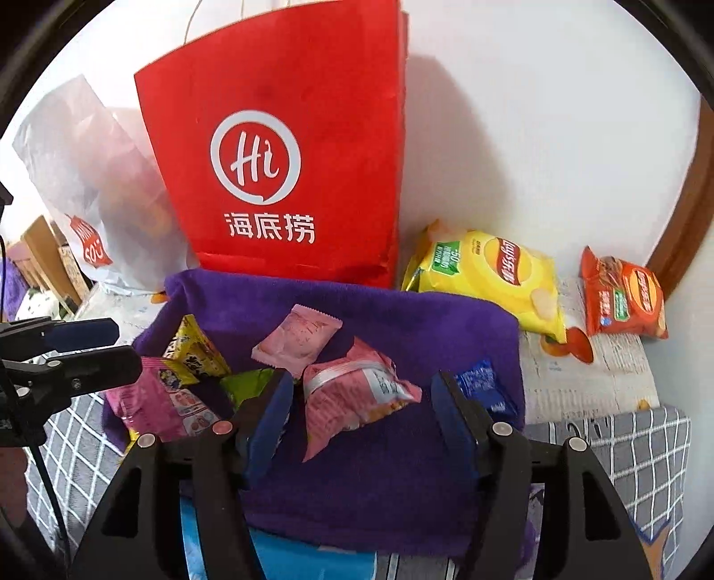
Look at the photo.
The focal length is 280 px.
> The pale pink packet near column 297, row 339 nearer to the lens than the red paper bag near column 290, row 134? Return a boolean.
false
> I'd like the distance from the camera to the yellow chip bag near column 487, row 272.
0.257 m
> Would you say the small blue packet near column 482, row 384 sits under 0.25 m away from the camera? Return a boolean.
true
